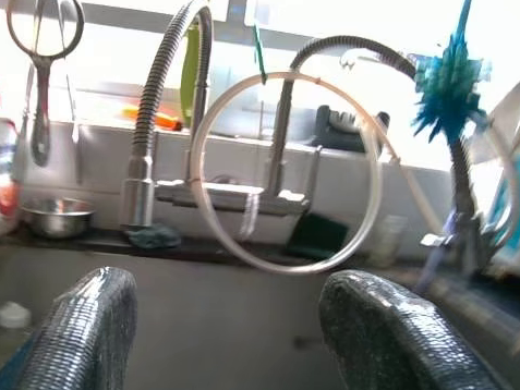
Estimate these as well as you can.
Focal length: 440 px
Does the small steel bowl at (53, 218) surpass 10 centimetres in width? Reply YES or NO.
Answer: NO
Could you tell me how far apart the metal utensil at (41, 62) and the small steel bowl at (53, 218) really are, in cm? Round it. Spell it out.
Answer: eighteen centimetres
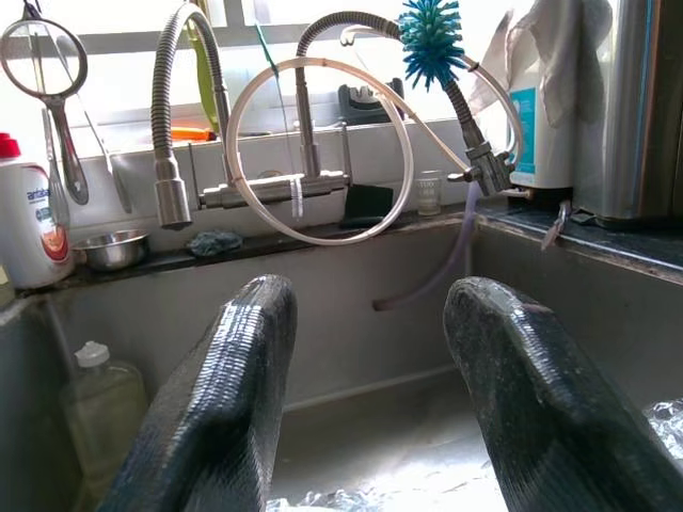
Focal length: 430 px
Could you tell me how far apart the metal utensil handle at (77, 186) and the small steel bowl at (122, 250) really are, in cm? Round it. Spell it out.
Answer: ten centimetres
